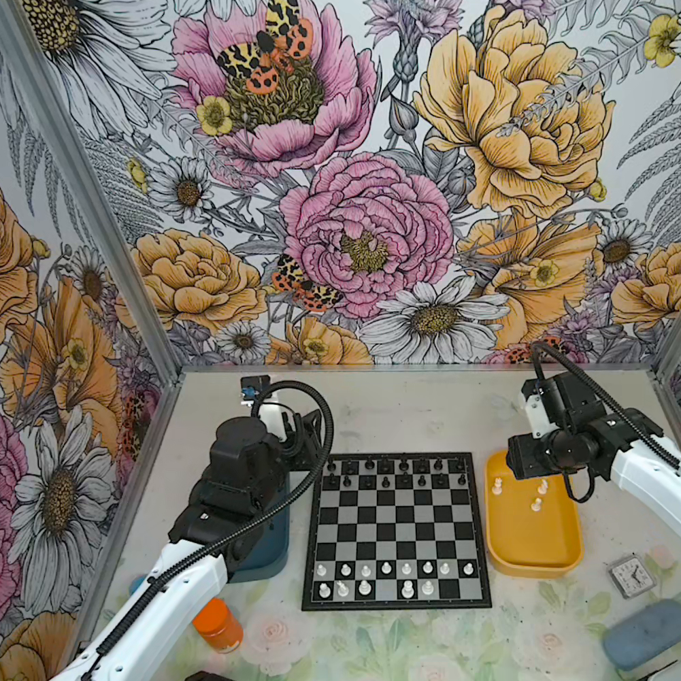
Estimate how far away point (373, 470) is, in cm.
103.1
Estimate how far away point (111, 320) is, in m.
1.03
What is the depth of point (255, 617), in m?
0.87
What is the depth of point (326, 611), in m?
0.87
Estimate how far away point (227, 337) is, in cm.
120.9
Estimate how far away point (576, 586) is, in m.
0.90
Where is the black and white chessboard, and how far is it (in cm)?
(409, 535), 93.6 cm
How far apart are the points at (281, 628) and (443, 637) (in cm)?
26.7
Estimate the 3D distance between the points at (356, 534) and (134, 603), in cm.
49.7
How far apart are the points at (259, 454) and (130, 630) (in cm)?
21.2
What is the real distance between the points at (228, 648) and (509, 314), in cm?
86.0
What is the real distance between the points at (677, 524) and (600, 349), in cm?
80.2
